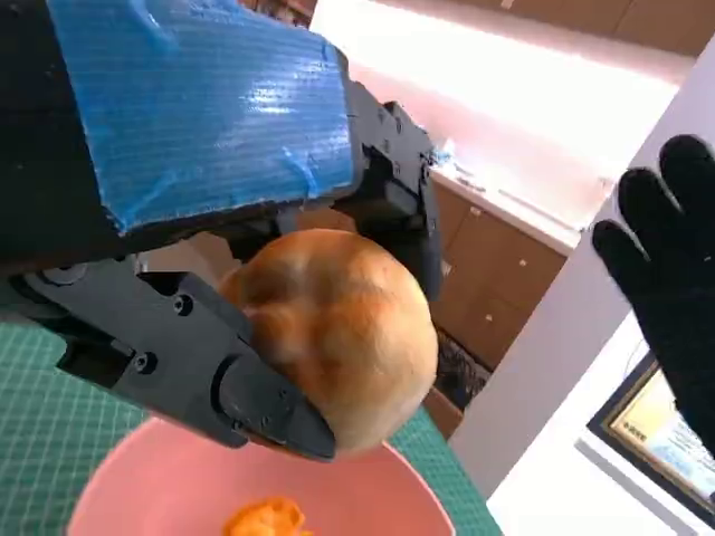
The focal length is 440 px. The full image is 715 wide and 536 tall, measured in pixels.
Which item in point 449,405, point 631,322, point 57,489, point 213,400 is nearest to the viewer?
point 213,400

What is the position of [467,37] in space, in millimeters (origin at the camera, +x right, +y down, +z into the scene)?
(520, -1090, 2029)

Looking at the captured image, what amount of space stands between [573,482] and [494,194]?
1214mm

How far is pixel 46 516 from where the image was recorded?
0.833ft

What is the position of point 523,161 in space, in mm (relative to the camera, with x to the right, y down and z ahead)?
(703, -460, 1835)

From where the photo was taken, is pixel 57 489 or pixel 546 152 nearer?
pixel 57 489

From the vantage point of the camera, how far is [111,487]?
0.659ft

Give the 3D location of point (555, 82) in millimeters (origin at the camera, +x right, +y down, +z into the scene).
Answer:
(801, -758, 1743)

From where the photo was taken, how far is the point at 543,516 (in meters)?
0.948

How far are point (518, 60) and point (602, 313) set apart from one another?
1.464 meters

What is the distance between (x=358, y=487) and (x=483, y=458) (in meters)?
0.742

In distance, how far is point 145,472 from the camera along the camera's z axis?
22.6 centimetres

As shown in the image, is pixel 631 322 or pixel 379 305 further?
pixel 631 322

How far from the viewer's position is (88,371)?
7.7 cm

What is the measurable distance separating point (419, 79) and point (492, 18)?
43.9 centimetres

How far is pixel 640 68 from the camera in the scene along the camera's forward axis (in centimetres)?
150.4

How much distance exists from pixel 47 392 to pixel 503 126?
1.936 meters

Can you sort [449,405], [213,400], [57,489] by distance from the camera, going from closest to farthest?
[213,400] → [57,489] → [449,405]

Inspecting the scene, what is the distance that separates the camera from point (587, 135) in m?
1.663

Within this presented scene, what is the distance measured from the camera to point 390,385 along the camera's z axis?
119 mm

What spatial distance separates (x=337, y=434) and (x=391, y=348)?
0.094 feet

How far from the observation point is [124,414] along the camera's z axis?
1.111ft
